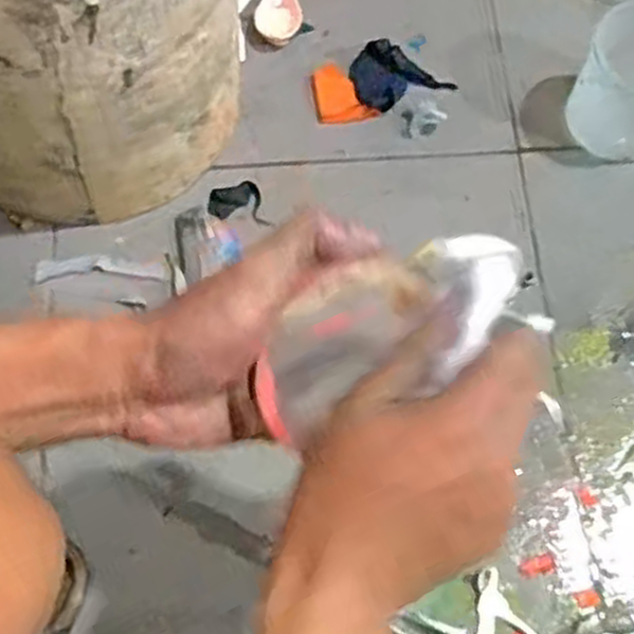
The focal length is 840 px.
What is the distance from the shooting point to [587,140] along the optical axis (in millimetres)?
737

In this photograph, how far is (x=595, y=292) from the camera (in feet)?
2.274

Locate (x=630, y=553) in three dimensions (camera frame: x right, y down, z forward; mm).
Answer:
(229, 173, 608)

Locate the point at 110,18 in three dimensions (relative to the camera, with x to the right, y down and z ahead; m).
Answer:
(-0.123, -0.177, 0.504)

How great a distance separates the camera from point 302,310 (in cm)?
34.1

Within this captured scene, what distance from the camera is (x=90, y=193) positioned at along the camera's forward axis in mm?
672

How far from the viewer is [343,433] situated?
337 mm

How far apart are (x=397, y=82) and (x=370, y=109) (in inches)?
1.31

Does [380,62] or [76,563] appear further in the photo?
[380,62]

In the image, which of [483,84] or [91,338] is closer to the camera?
[91,338]

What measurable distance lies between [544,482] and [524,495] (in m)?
0.018

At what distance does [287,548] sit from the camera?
320mm

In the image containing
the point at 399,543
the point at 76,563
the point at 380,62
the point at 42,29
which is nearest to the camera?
the point at 399,543

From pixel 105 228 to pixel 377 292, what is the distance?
16.77 inches

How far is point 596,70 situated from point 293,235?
494 mm

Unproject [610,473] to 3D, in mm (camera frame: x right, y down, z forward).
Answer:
(220, 118, 626)

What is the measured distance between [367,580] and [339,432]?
5.9 centimetres

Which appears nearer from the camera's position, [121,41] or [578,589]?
[121,41]

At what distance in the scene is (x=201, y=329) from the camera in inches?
12.80

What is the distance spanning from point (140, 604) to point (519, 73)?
55.5cm

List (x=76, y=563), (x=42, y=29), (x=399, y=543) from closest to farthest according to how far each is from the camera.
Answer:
(x=399, y=543) < (x=42, y=29) < (x=76, y=563)

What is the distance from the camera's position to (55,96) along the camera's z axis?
55.3cm

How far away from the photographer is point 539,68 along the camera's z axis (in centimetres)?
77.2
